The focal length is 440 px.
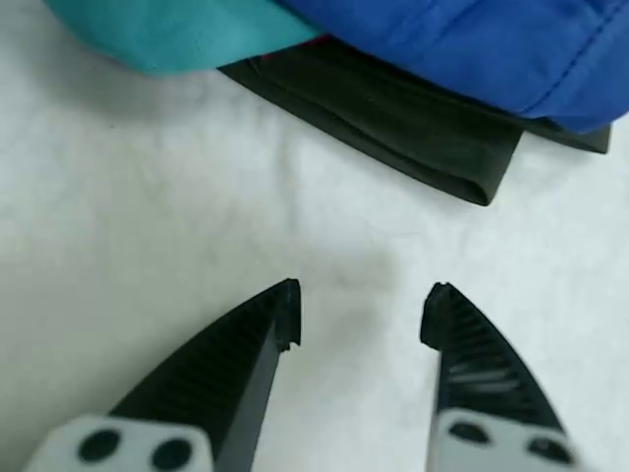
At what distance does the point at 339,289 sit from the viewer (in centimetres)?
14.8

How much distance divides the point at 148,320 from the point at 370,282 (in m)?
0.073

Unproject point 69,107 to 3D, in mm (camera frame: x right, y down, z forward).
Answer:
(-86, -44, 151)

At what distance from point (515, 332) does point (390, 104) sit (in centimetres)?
9.1

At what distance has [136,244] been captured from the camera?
0.475 ft

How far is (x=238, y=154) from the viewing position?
0.154 m

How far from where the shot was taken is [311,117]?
6.16 inches

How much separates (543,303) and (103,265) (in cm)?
14.9

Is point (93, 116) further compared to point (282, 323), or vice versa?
point (93, 116)

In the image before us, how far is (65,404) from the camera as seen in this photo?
13.6 centimetres

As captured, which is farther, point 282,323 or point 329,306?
point 329,306

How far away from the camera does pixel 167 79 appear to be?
6.16 inches

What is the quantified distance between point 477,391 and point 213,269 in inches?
3.61

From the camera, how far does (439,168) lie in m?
0.154

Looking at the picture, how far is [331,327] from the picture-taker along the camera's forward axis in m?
0.147

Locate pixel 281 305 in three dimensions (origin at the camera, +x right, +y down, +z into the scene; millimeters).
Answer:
(-11, 19, 119)
